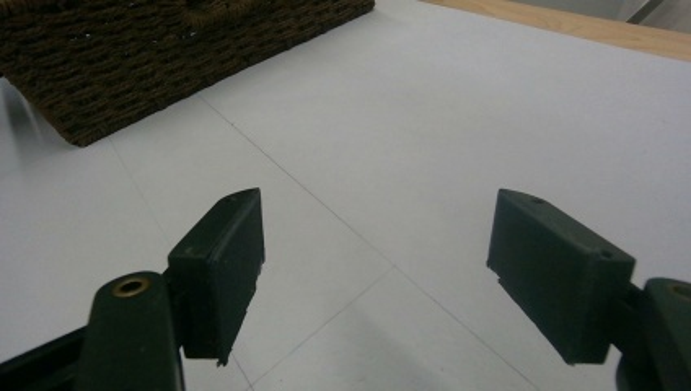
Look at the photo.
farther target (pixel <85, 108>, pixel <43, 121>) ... pixel <43, 121>
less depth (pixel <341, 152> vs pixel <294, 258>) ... pixel <294, 258>
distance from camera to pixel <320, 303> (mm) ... 185
